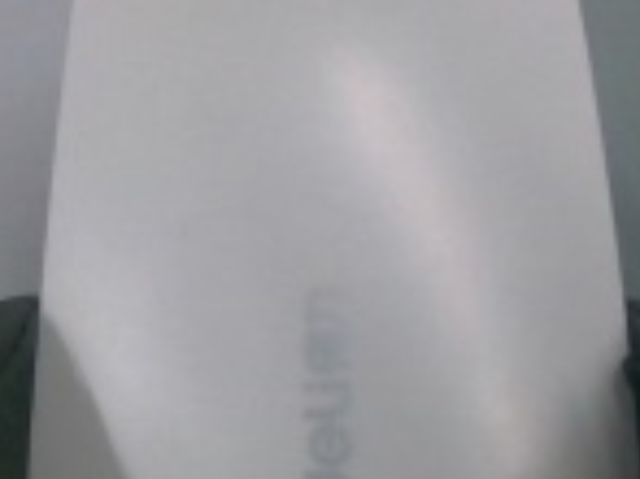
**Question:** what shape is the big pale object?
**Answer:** Roughly rectangular, with straight sides

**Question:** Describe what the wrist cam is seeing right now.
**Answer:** A pale grey, slightly glossy flat surface fills most of the view, with blurry grey lettering running sideways near the bottom. Soft light streaks show on it, and dark shapes sit at the lower left and right edges. The background behind it is plain grey.

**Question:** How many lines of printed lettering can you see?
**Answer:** There is one line of lettering.

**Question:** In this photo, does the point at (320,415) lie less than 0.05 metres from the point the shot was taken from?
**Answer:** No.

